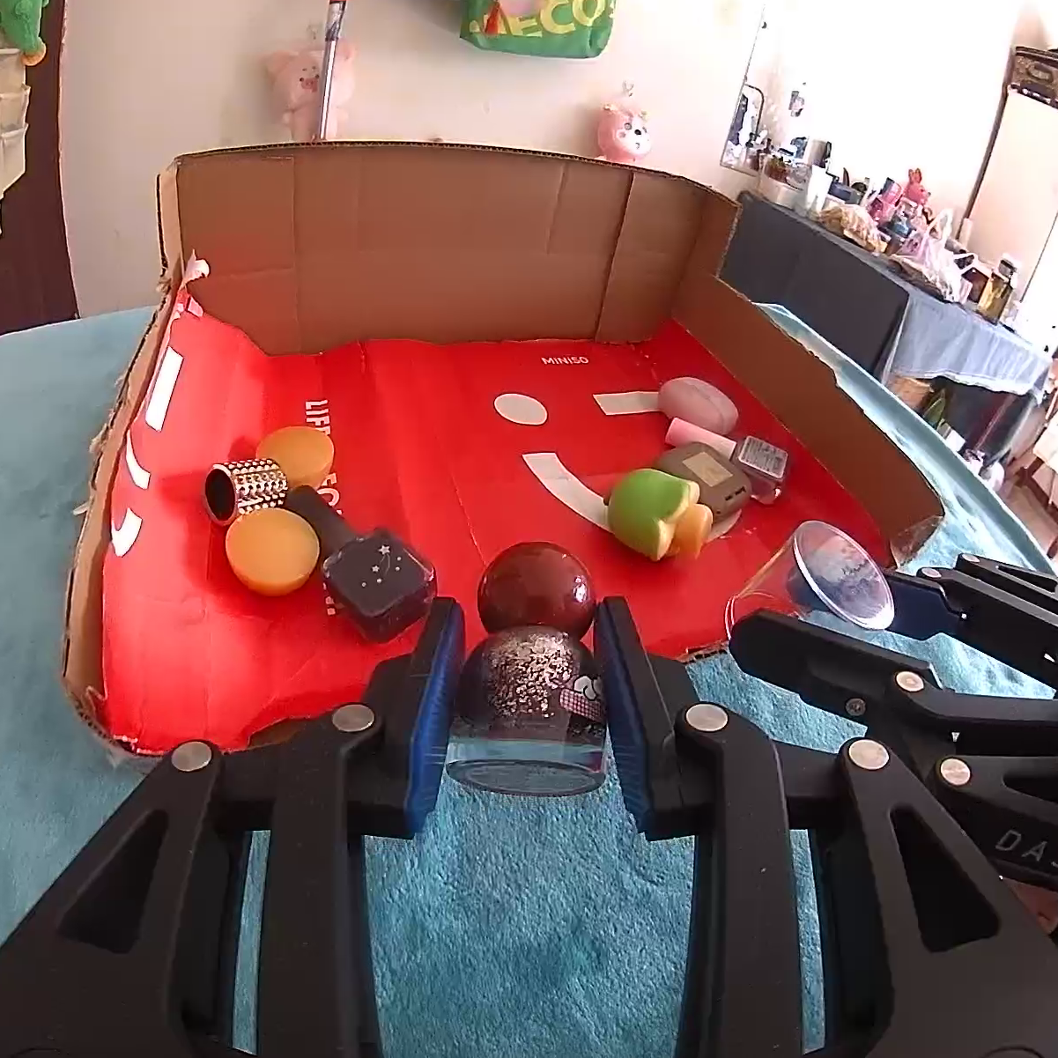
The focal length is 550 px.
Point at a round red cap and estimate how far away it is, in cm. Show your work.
Pixel: (537, 588)
Opposite edges: (480, 582), (595, 598)
Size in pixels = sqrt((595 - 480)**2 + (598 - 582)**2) = 116 px
True size ~ 2.5 cm
Depth = focal length * true size / size in pixels = 550 * 2.5 / 116 = 11.9 cm
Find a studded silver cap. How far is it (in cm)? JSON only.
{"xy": [249, 486], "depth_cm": 19.6}
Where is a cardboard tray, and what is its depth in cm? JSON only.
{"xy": [443, 222], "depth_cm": 30.1}
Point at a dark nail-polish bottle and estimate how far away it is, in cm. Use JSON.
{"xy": [377, 583], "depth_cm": 18.7}
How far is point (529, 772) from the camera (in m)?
0.09
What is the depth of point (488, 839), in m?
0.15
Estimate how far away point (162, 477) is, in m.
0.19
